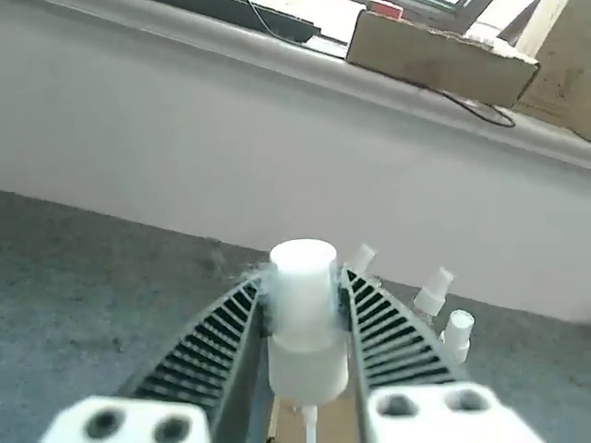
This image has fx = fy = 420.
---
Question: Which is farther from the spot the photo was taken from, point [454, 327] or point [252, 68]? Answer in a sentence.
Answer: Point [252, 68] is more distant.

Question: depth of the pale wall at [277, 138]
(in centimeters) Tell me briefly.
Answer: Roughly 47.9 cm from the viewpoint.

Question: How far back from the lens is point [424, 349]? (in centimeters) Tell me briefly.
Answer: Looks like 9.1 cm.

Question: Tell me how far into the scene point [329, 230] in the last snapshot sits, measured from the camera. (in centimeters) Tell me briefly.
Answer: About 54.8 cm from the camera.

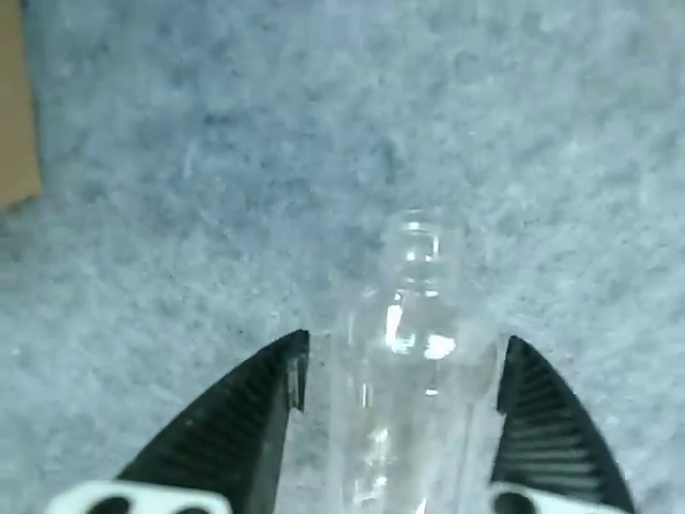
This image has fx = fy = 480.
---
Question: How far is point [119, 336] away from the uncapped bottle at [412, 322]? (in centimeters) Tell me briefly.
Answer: Around 9.1 cm.

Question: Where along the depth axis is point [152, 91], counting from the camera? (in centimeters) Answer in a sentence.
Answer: Its depth is about 12.1 cm.

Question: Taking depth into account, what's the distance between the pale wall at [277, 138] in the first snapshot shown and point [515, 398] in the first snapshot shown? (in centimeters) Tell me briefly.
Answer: roughly 38.8 cm

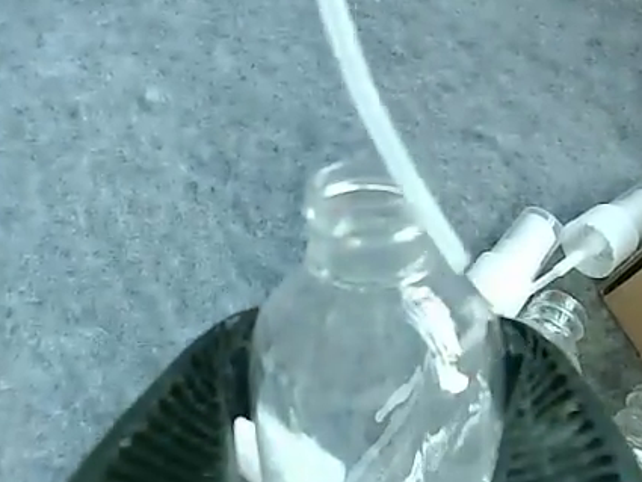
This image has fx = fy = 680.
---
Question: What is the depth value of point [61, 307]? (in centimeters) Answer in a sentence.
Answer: That's 23.2 cm.

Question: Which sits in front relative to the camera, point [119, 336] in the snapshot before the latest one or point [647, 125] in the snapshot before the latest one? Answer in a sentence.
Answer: Point [647, 125] in the snapshot before the latest one is the nearer one.

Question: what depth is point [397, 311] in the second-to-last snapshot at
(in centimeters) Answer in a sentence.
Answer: That's 13.8 cm.

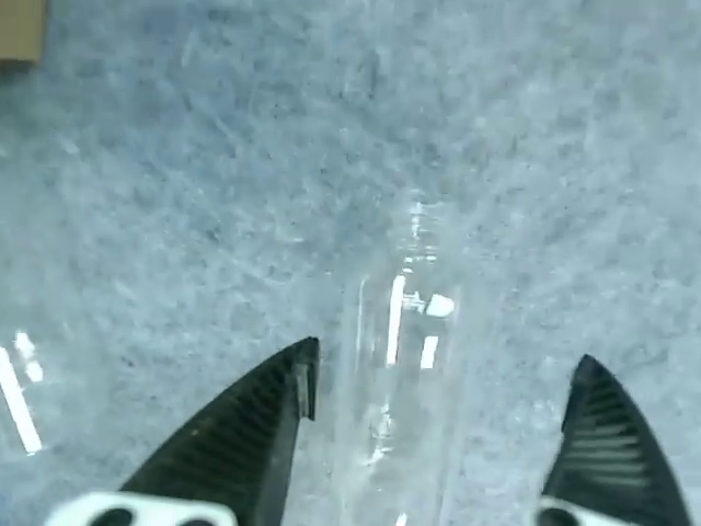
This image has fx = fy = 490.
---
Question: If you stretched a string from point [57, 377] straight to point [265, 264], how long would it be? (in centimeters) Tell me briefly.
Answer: 8.8 cm

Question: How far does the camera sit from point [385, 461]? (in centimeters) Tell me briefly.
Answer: About 19.0 cm.

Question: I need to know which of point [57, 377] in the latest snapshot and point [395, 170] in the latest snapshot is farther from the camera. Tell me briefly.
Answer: Looks like point [57, 377] in the latest snapshot.

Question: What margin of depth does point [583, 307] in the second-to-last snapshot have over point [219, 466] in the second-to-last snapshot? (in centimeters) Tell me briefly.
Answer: Around 14.5 cm deeper.

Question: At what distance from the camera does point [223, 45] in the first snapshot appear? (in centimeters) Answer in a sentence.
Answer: The depth is 39.0 cm.

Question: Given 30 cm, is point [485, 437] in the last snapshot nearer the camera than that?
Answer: yes

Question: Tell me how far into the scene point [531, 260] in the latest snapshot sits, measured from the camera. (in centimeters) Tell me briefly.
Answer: Roughly 16.2 cm.

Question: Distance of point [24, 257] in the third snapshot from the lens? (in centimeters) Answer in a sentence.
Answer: It's roughly 23.8 cm from the lens.

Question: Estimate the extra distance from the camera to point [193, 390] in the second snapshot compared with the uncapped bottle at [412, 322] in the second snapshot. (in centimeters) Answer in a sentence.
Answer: Point [193, 390] in the second snapshot is 2.2 cm farther back.

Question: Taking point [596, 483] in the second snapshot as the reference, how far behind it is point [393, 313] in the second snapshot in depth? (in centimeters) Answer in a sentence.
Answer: Depth difference is 5.8 cm.

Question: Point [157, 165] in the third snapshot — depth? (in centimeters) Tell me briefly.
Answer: Estimated at 25.5 cm.

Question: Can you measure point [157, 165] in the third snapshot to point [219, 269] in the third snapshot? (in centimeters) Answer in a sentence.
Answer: I get 4.7 cm.

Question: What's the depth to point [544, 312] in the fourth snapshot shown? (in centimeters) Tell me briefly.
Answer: 16.9 cm.

